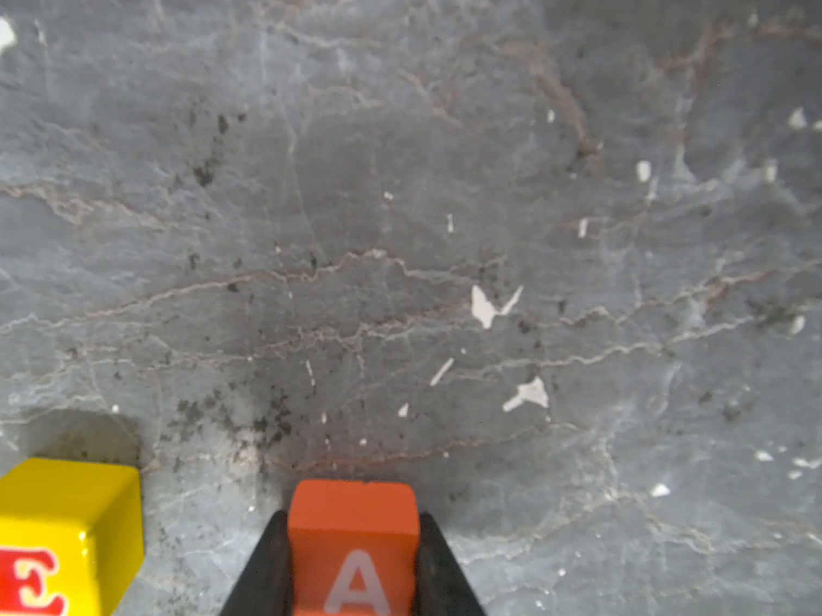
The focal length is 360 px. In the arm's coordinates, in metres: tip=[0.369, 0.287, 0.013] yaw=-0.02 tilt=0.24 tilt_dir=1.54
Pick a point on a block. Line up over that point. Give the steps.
Block: at (352, 558)
Spot straight below the gripper: (361, 529)
Error right in the image ~ -0.002 m
Error up in the image ~ 0.003 m
Image right, in the arm's axes = (cos(yaw), sin(yaw)) = (cos(-0.02), sin(-0.02)) = (1.000, -0.020)
Image up, in the arm's axes = (-sin(yaw), cos(yaw)) = (0.020, 1.000)
Move = error right * image right + error up * image up = -0.002 * (1.000, -0.020) + 0.003 * (0.020, 1.000) = (-0.002, 0.003) m
New position = tip + move = (0.369, 0.287) + (-0.002, 0.003) = (0.367, 0.290) m
Length of the move = sqrt((-0.002)**2 + 0.003**2) = 0.004 m
Lined up before moving (within 0.02 m)? 0.004 < 0.02, so yes
